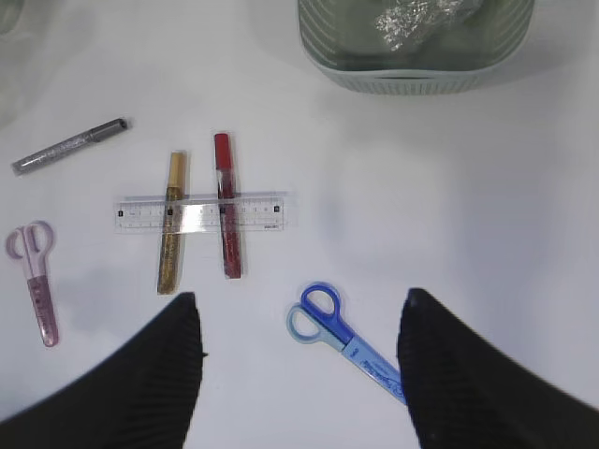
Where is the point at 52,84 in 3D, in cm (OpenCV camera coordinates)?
(-25.4, -12.5, 47.4)

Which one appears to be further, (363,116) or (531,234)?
(363,116)

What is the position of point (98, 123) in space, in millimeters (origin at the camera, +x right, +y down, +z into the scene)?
(-200, -82, 457)

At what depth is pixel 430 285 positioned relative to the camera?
1.224ft

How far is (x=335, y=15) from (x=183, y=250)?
0.25m

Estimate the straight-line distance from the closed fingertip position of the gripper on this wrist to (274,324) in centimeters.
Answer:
29.3

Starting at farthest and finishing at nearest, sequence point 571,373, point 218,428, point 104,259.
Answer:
point 104,259
point 218,428
point 571,373

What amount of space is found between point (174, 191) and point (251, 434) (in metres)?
0.23

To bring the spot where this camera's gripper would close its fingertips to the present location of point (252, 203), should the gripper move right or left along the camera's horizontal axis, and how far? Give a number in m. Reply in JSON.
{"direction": "left", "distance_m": 0.042}

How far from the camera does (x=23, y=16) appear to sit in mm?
489

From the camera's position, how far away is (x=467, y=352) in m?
0.09

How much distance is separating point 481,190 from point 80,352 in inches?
15.62

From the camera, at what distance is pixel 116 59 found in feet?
1.50

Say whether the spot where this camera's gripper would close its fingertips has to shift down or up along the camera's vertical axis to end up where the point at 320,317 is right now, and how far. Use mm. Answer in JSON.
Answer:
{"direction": "down", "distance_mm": 68}

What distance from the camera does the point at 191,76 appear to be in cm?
43.6

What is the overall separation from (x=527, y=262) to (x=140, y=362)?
13.44 inches

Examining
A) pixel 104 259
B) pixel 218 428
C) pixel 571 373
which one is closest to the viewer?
pixel 571 373

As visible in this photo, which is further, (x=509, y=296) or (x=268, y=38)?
(x=268, y=38)

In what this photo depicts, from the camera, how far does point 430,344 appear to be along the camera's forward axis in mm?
95

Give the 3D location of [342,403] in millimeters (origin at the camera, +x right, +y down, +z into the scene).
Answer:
(34, 164, 385)

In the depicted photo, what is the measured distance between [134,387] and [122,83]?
0.43 metres

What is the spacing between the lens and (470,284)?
366 mm

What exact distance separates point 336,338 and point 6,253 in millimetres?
348

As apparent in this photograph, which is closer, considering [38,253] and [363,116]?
[363,116]

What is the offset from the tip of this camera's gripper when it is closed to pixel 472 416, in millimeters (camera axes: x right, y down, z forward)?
(29, 9, -46)

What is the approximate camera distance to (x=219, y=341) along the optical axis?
414mm

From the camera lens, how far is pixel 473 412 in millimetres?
75
